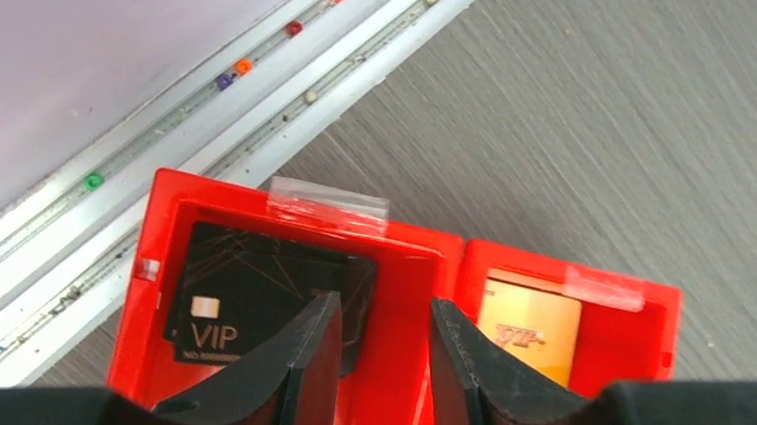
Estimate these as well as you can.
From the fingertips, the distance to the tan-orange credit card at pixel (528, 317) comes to 162 millimeters.
